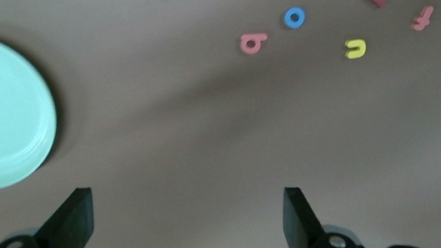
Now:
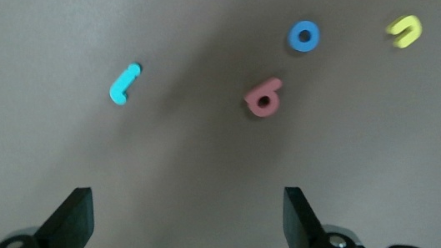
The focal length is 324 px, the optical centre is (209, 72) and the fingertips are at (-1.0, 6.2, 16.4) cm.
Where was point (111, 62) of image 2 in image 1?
out of view
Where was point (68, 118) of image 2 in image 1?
out of view
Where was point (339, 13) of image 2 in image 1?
[322, 16]
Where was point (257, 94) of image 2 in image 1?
[249, 37]
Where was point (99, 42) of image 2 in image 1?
out of view
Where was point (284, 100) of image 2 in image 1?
[263, 50]
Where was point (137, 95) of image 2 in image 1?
out of view
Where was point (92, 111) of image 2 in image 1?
out of view
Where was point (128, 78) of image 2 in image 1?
out of view
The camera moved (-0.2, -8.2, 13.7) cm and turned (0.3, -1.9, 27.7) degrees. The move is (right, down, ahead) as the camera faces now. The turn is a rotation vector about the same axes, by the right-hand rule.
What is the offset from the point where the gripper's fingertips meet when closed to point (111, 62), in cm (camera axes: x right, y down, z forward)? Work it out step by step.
In image 1: out of view, so can't triangulate
Depth by eye: about 24.8 cm
Right of the camera = (x - centre x) * depth / focal length = (111 - 209) * 24.8 / 324 = -7.5 cm
Down from the camera = (y - centre y) * depth / focal length = (62 - 72) * 24.8 / 324 = -0.8 cm
From the fingertips = (right, down, depth) - fingertips = (-7.5, -0.8, 24.8) - (-1.0, 6.2, 16.4) = (-6.5, -7.0, 8.4) cm
Between the fingers? no
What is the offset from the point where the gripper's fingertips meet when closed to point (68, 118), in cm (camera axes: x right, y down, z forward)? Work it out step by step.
In image 1: out of view, so can't triangulate
Depth by eye: about 25.0 cm
Right of the camera = (x - centre x) * depth / focal length = (68 - 209) * 25.0 / 324 = -10.9 cm
Down from the camera = (y - centre y) * depth / focal length = (118 - 72) * 25.0 / 324 = 3.5 cm
From the fingertips = (right, down, depth) - fingertips = (-10.9, 3.5, 25.0) - (-1.0, 6.2, 16.4) = (-9.9, -2.7, 8.6) cm
Between the fingers? no
